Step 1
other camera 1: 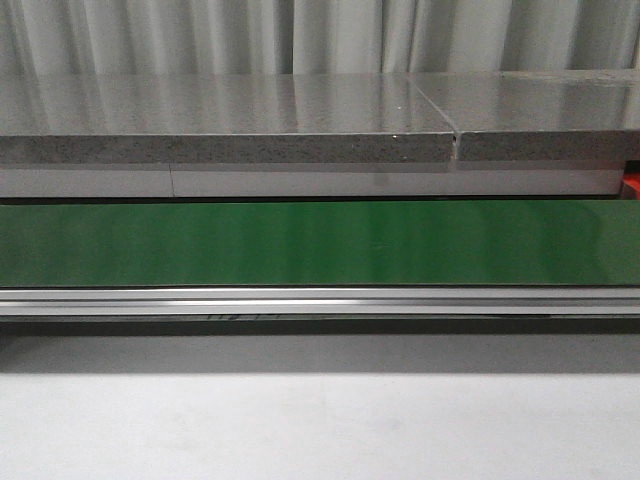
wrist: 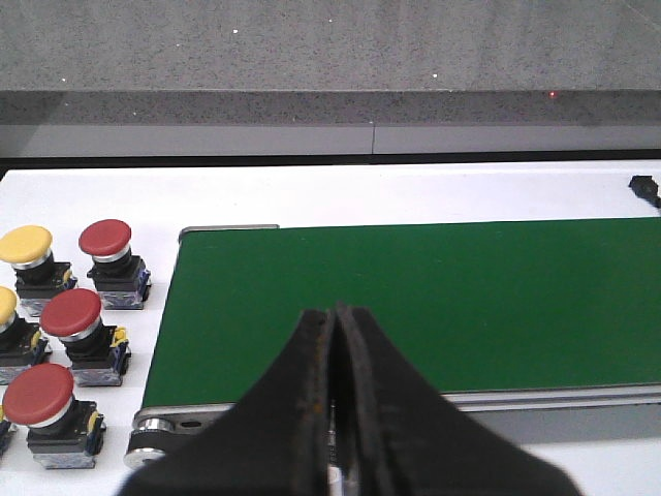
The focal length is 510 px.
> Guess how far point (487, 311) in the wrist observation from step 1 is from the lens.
34.9 cm
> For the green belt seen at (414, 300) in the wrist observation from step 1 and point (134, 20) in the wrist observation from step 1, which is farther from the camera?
Point (134, 20) in the wrist observation from step 1
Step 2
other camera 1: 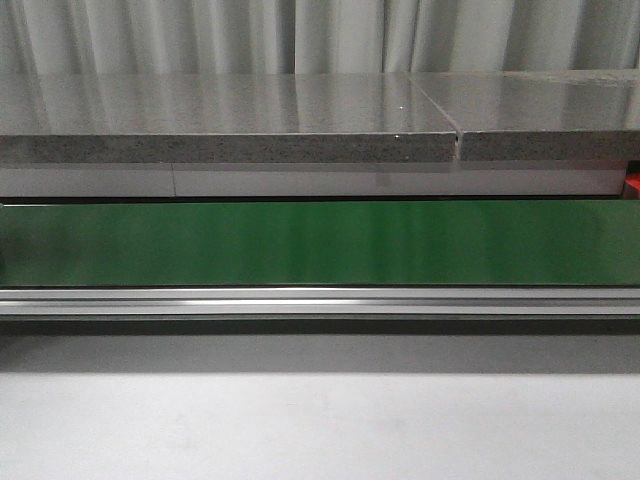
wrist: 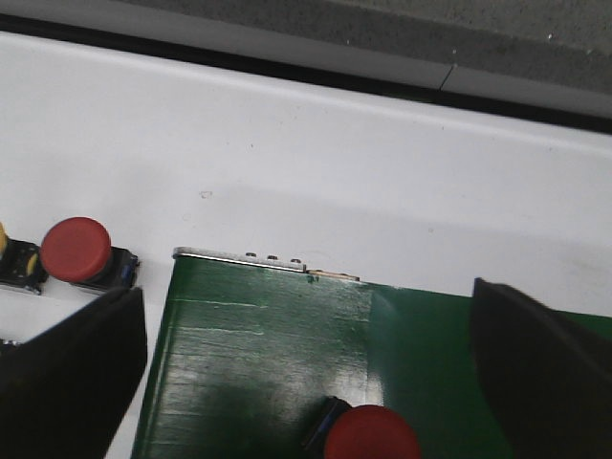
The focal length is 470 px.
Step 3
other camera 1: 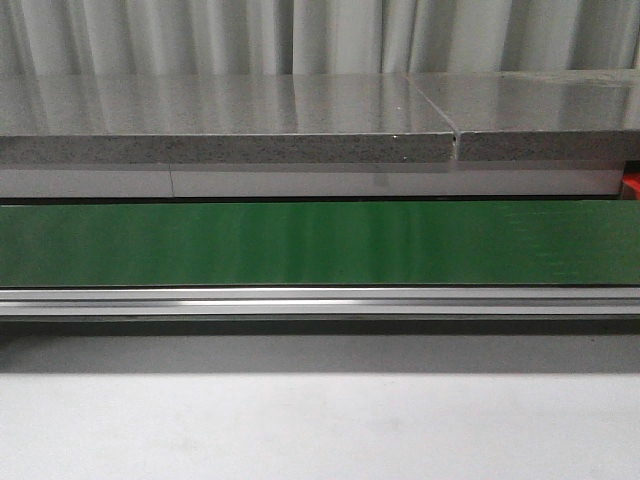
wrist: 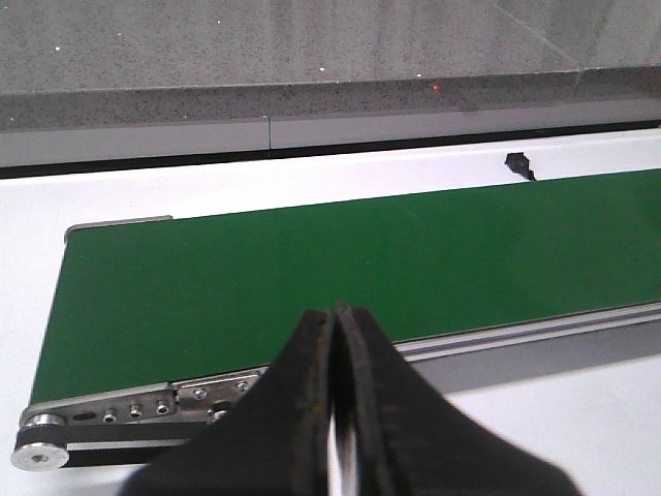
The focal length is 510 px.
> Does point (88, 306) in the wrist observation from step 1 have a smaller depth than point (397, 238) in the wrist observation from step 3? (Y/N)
Y
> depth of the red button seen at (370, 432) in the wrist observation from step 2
18.5 cm
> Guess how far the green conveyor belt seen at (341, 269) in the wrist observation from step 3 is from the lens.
37.4 cm
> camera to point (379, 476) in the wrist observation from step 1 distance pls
6.2 cm
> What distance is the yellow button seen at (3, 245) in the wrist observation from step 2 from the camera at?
26.6 cm
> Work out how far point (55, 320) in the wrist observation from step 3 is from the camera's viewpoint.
32.6 cm
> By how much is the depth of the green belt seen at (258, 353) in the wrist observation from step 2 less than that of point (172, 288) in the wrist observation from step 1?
10.2 cm
